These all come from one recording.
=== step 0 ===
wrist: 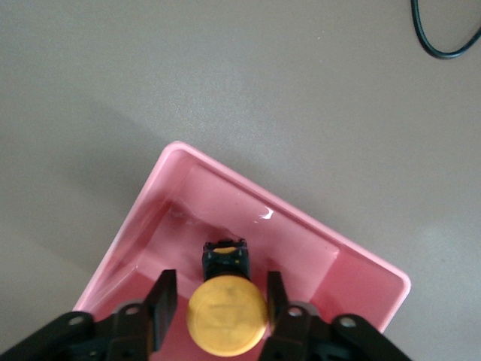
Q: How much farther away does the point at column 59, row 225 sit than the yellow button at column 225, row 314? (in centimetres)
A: 7.1
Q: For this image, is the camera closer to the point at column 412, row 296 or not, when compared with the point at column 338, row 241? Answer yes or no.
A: No
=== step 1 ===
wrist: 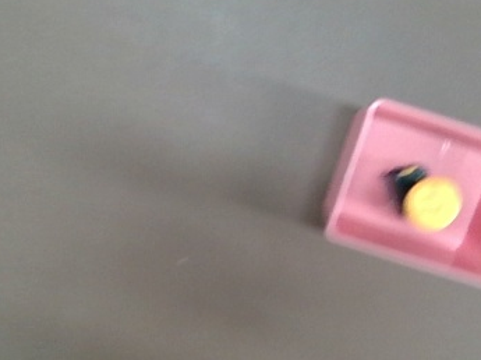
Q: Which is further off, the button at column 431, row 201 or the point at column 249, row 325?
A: point at column 249, row 325
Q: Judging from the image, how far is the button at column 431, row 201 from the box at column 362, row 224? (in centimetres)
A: 8.2
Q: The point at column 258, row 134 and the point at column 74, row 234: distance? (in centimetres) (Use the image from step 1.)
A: 18.5
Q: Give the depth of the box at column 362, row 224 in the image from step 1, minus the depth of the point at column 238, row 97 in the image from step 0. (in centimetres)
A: 26.4
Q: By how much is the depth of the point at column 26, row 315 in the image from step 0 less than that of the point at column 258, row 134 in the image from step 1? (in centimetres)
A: 25.8
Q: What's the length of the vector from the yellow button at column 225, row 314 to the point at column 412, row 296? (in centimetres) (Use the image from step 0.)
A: 16.9
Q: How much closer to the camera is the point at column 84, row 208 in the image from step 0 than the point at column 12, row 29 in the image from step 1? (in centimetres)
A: 24.0
